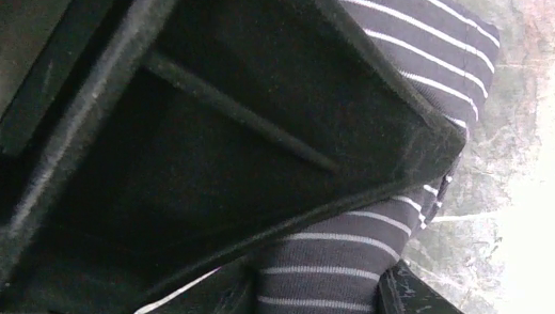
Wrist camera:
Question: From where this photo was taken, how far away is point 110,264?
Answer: 8.0 centimeters

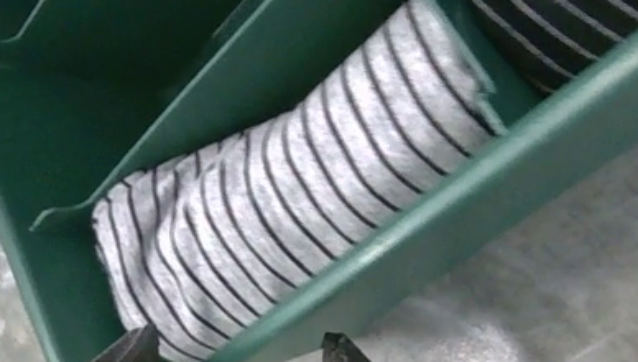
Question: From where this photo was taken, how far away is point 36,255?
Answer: 17.4 centimeters

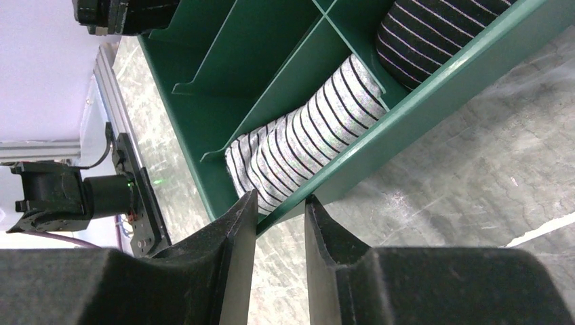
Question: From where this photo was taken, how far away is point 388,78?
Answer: 13.1 centimeters

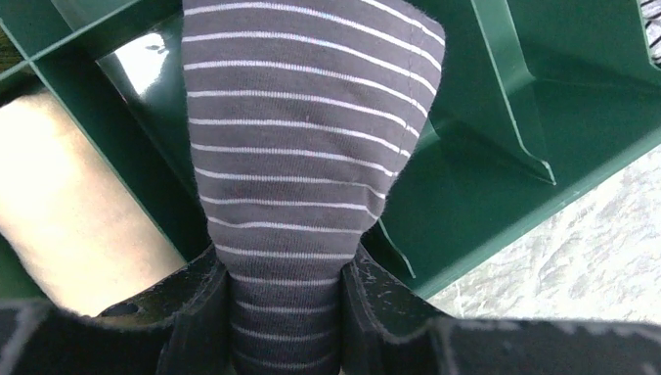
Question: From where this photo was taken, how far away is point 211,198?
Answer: 9.5 centimeters

